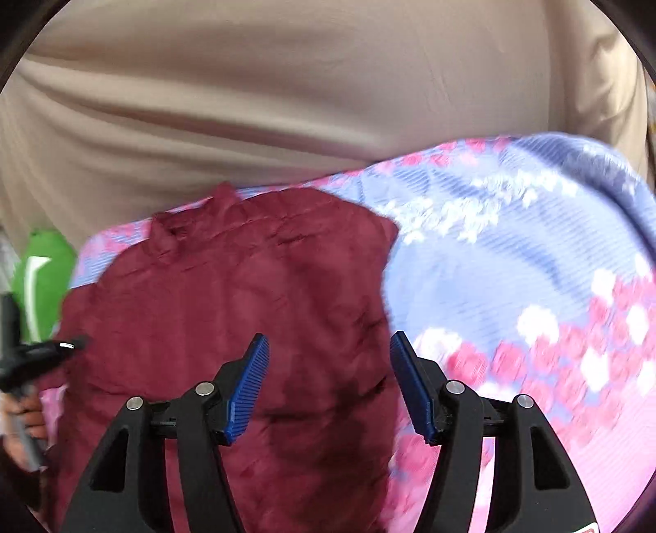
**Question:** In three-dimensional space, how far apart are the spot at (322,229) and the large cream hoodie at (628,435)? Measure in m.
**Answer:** Can't see any large cream hoodie

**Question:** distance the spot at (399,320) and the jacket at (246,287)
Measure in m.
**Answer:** 0.12

